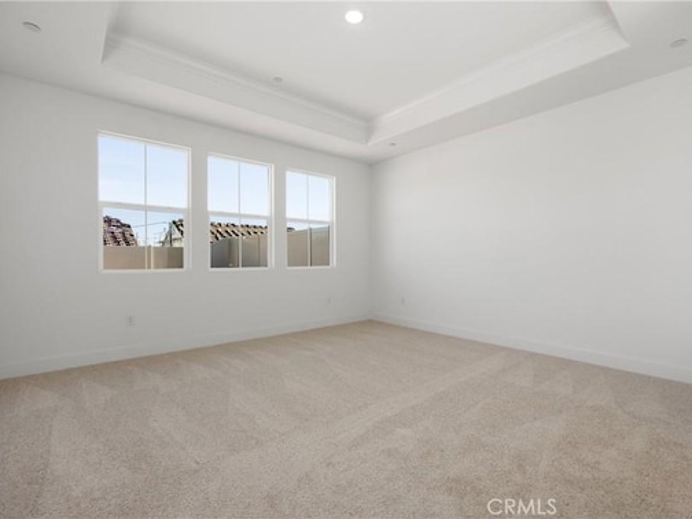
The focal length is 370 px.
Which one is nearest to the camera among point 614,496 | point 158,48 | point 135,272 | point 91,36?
point 614,496

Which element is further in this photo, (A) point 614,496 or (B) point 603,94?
(B) point 603,94

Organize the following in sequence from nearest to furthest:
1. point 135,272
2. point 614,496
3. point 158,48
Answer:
point 614,496, point 158,48, point 135,272

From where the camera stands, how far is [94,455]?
2.07 metres

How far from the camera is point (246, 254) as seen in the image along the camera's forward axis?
4953 millimetres

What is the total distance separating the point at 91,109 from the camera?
379 cm

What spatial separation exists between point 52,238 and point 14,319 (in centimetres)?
77

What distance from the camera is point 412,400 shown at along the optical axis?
107 inches

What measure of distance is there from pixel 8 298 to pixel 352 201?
4.17 meters

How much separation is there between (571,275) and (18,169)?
5.37 m

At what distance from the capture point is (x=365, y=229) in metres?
6.15

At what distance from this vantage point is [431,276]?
205 inches

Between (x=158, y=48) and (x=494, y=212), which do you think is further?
(x=494, y=212)

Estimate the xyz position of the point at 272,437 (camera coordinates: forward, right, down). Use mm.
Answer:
(2215, -426, 1054)

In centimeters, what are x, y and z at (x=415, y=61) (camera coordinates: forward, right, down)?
(343, 67, -187)

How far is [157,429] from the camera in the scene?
2360mm

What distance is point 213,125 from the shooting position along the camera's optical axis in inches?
178

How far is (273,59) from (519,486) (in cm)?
375

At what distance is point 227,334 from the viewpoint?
15.2 feet

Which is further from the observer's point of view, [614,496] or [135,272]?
[135,272]

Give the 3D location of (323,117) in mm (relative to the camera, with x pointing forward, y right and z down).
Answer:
(4610, -264, -1771)

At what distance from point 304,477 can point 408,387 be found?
137 cm

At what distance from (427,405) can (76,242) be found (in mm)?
3576
